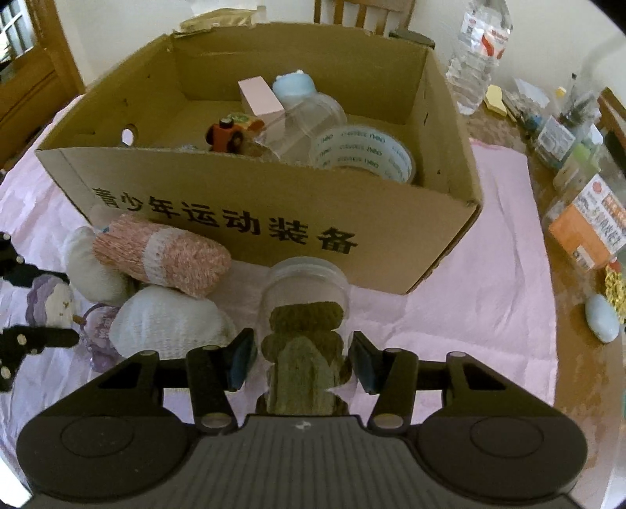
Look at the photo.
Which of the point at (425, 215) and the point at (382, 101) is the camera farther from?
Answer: point at (382, 101)
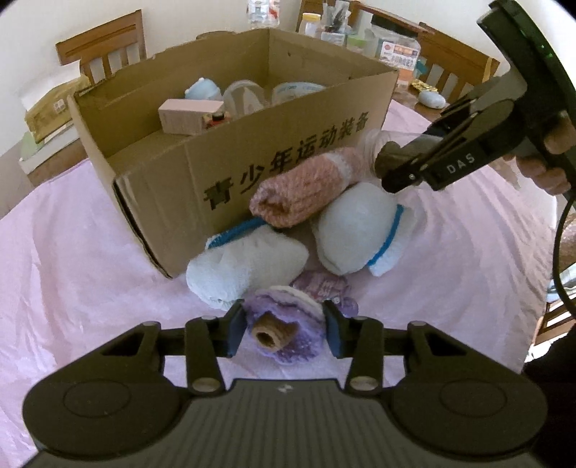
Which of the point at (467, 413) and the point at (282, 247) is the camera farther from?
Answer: point at (282, 247)
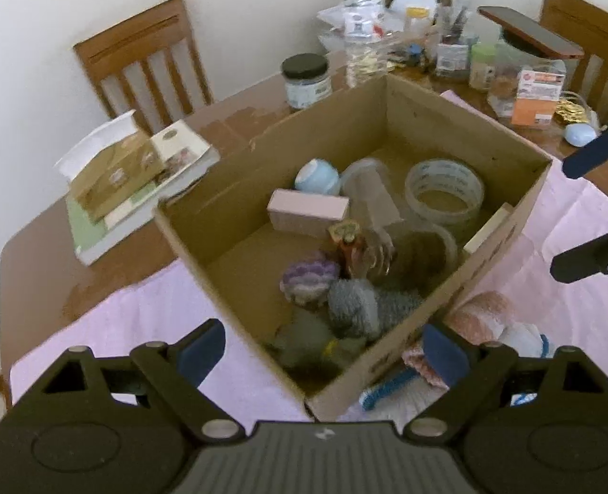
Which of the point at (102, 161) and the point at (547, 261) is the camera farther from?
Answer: point at (102, 161)
